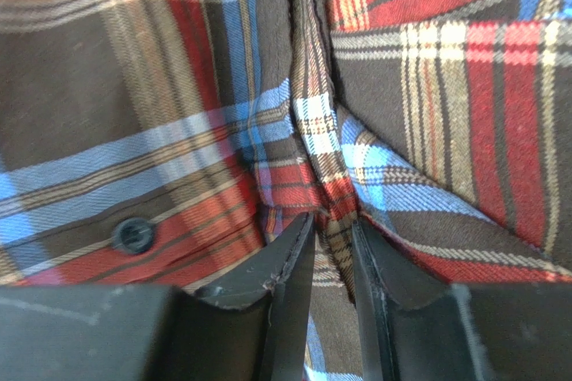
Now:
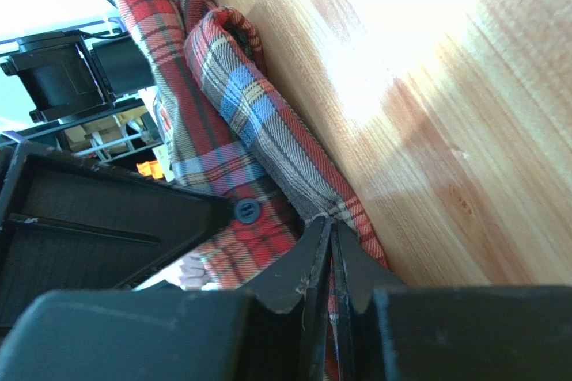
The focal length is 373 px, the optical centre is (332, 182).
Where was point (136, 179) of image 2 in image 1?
moved
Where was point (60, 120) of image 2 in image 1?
out of view
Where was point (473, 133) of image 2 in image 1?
moved
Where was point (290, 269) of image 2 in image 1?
on the gripper
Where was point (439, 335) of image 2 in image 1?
on the gripper
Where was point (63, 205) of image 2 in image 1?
out of view
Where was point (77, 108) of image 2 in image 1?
out of view
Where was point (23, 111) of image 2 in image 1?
out of view
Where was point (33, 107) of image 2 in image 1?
out of view
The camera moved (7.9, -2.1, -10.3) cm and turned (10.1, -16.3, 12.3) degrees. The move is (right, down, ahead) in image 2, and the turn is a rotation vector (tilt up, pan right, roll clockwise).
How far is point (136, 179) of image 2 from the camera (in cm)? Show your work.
Match in image 1: it moved, so can't triangulate
Estimated depth: about 14.4 cm
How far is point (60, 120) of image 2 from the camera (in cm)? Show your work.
Match in image 1: out of view, so can't triangulate
Estimated depth: about 39.3 cm
